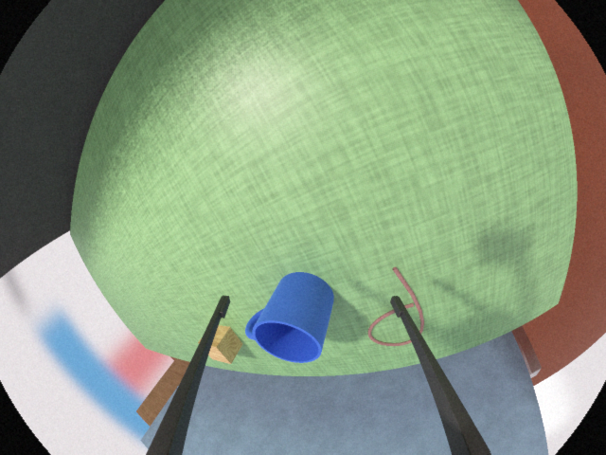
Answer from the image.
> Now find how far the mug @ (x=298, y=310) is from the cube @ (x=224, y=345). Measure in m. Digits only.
0.231
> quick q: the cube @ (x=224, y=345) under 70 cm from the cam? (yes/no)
yes
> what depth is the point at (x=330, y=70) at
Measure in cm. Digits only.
15.0
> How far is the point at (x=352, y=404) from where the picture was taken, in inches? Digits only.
18.7
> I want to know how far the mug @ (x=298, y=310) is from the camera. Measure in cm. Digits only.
19.2
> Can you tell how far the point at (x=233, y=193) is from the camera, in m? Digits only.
0.228
